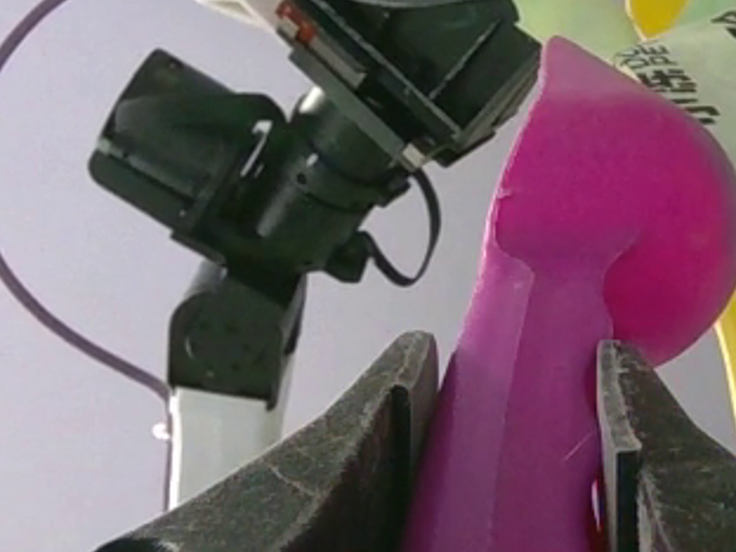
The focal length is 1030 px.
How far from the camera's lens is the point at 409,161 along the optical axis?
0.438m

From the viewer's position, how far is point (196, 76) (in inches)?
20.28

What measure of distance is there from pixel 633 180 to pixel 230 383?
0.393 meters

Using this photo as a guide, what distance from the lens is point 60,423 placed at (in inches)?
40.63

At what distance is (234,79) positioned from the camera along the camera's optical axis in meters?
0.983

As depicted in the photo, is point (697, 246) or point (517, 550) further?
point (697, 246)

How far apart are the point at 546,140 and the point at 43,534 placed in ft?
3.133

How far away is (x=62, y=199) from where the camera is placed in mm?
1028

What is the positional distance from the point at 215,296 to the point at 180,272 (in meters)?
0.494

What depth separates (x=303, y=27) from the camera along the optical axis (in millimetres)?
445

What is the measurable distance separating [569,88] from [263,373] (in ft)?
1.217

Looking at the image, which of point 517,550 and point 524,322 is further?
point 524,322

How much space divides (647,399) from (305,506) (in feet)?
0.139

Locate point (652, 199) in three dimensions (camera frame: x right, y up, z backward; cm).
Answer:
(5.0, 1.3, -17.4)

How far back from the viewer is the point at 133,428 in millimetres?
1018

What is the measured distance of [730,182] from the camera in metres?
0.180

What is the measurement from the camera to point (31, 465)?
1.039 m

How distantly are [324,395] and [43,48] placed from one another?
1.373 ft

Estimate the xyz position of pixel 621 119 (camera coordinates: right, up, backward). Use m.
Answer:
(0.046, 0.028, -0.180)

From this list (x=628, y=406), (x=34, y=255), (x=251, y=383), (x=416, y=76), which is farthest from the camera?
(x=34, y=255)

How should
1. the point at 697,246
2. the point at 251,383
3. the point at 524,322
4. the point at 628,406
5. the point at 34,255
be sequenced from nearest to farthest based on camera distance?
1. the point at 628,406
2. the point at 524,322
3. the point at 697,246
4. the point at 251,383
5. the point at 34,255

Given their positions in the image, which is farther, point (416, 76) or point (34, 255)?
point (34, 255)

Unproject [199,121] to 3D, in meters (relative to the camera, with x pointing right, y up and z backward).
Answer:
(-0.077, 0.073, -0.503)
